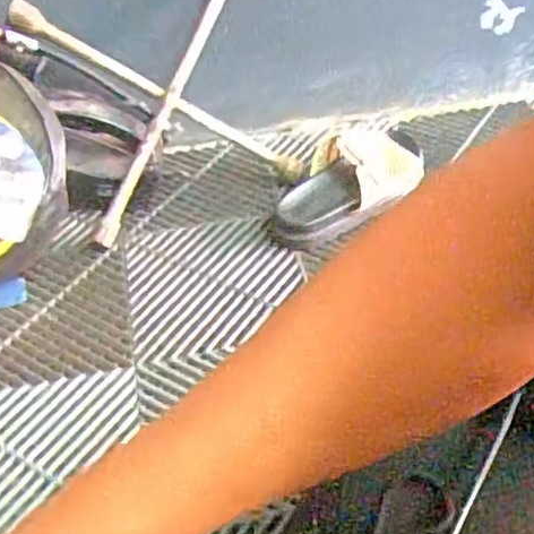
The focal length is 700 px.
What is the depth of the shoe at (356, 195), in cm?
87.7
